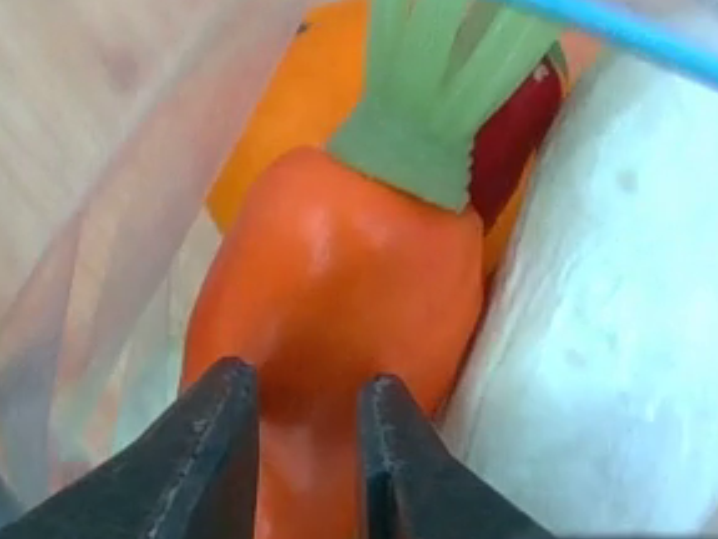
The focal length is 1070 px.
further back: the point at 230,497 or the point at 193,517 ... The point at 230,497
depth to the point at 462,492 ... 0.096 m
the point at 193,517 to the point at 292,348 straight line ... 0.059 m
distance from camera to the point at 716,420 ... 0.156 m
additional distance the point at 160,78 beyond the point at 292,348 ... 0.184 m
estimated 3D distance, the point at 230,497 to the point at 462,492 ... 0.039 m
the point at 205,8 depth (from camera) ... 0.340 m
